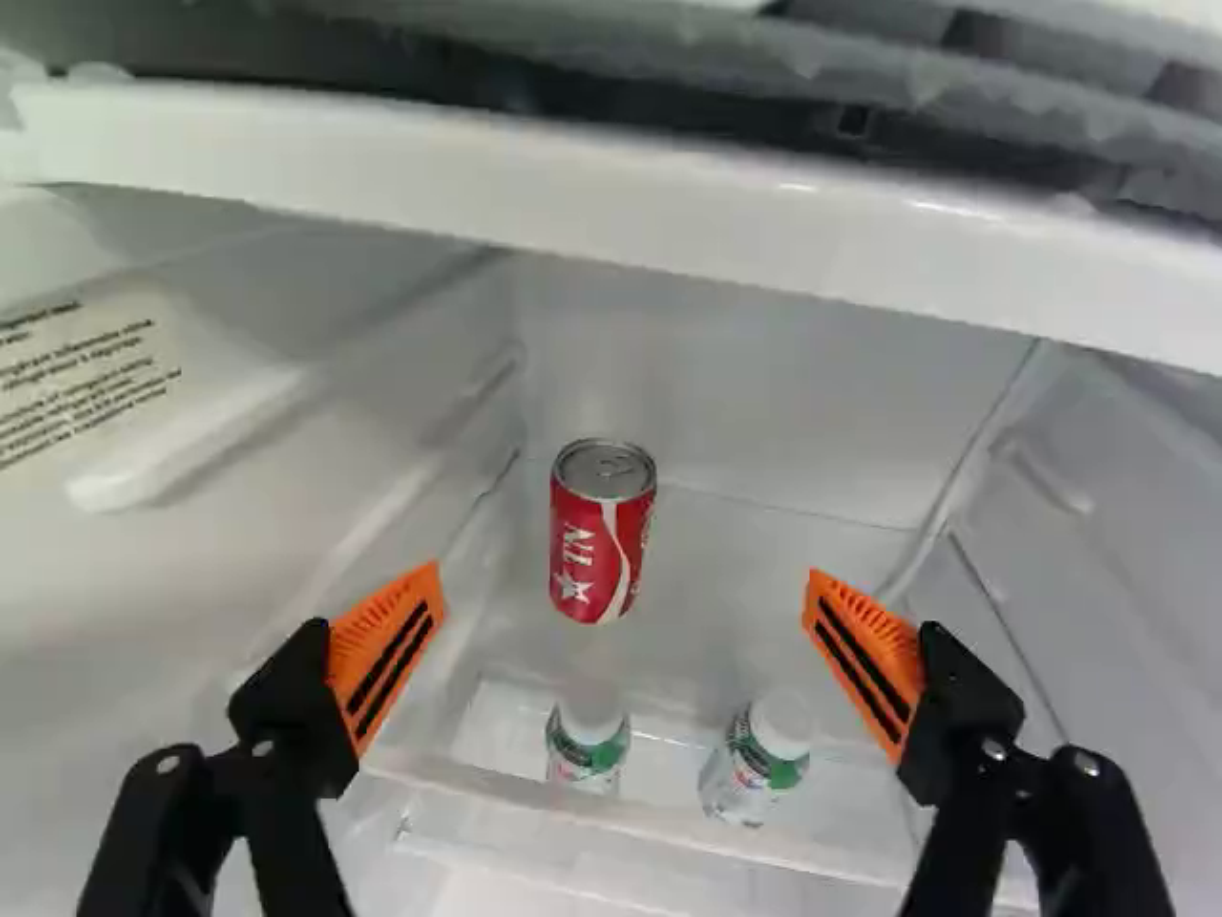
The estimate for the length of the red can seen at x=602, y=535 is 10.8 cm.
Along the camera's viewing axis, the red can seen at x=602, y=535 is 24.1 cm out.
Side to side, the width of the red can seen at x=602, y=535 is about 5.4 cm.
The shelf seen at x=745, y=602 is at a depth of 46.5 cm.
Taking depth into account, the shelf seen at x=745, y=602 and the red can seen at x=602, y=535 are 27.8 cm apart.
